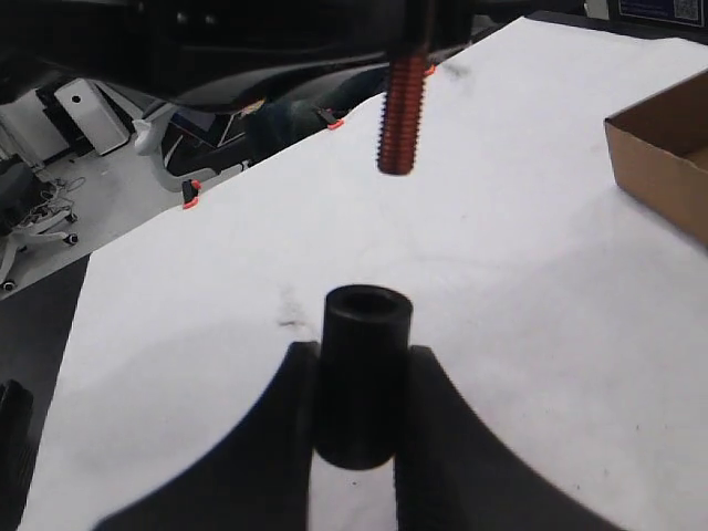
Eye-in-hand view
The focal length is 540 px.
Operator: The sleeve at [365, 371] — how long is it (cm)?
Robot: It comes to about 3.6 cm.
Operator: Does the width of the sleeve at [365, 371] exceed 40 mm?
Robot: no
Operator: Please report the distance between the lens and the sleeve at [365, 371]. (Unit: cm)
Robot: It's 10.3 cm away.
